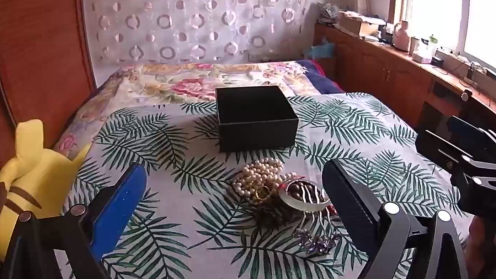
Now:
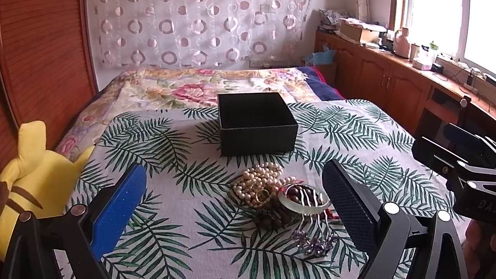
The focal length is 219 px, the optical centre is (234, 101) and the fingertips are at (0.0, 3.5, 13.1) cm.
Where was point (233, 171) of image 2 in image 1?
[233, 167]
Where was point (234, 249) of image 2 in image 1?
[234, 248]
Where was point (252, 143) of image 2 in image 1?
[251, 138]
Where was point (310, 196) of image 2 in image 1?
[311, 192]
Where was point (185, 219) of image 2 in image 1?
[183, 217]
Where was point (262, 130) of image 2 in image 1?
[262, 123]
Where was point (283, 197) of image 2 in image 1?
[283, 194]
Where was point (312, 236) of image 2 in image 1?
[314, 234]
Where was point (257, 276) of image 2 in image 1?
[258, 276]
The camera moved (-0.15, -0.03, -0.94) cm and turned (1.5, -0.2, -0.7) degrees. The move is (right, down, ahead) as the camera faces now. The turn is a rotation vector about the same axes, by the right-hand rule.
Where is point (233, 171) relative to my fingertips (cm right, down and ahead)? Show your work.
Same point in image 1: (233, 167)
Lens distortion: small
Corrected for the turn = (233, 167) rotated by (-1.5, 0.2, 0.7) degrees = (233, 173)
Shift in y = 173 - 171 = 2 px, too small to triangulate
Depth by eye ≈ 32.8 cm
Right of the camera ≈ -0.1 cm
Down from the camera ≈ 10.9 cm
From the fingertips = (right, down, depth) - fingertips = (-0.1, 10.9, 32.8) - (0.0, 3.5, 13.1) = (-0.1, 7.4, 19.7) cm
Between the fingers? no
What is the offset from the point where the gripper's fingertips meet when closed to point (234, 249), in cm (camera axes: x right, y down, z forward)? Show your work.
Same point in image 1: (234, 248)
Lens distortion: too large to triangulate
Depth by eye ≈ 20.9 cm
Right of the camera ≈ 0.0 cm
Down from the camera ≈ 17.0 cm
From the fingertips = (right, down, depth) - fingertips = (0.0, 17.0, 20.9) - (0.0, 3.5, 13.1) = (0.0, 13.5, 7.8) cm
Between the fingers? no
